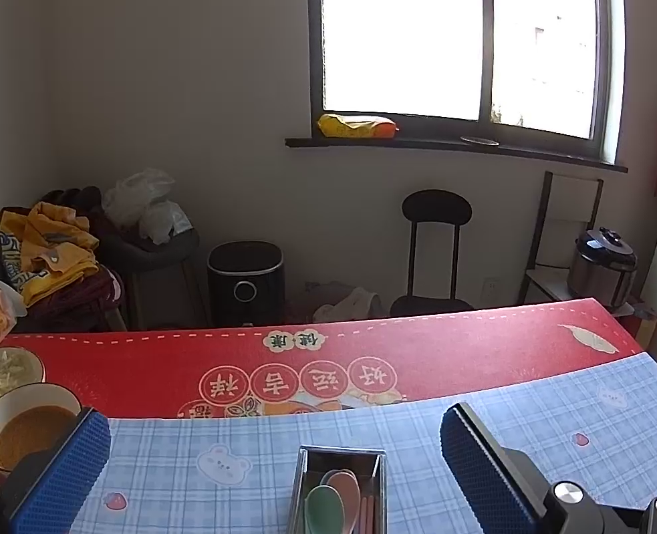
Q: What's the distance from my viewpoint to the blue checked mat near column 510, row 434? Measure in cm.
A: 49.3
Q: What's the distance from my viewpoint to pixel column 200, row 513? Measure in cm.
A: 37.2
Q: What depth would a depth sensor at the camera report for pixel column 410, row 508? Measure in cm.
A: 39.6
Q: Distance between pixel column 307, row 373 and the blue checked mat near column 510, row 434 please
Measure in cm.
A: 31.0
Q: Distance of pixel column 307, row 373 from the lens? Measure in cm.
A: 59.7
